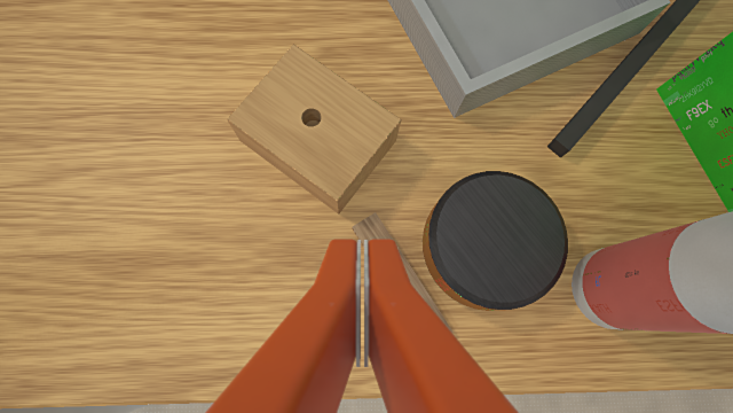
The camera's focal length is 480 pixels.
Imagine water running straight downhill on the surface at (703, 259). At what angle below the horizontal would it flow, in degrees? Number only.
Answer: 68
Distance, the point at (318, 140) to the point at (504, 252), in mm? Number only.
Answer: 130
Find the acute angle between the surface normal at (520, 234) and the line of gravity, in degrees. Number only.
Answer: 0
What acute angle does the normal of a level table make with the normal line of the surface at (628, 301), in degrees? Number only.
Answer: 90
